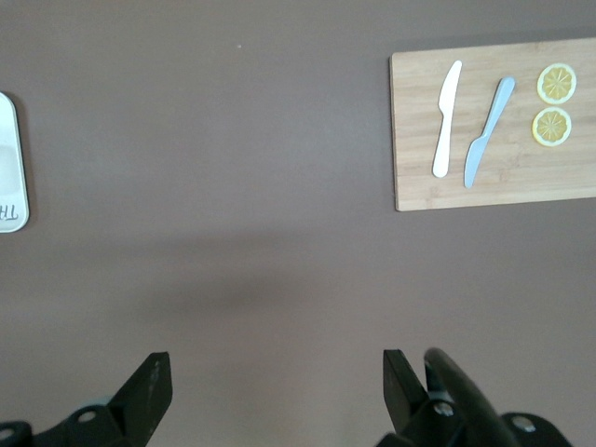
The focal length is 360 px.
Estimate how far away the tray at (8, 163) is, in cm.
56.6
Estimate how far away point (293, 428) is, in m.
0.626
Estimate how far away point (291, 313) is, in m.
0.600
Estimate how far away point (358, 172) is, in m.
0.572
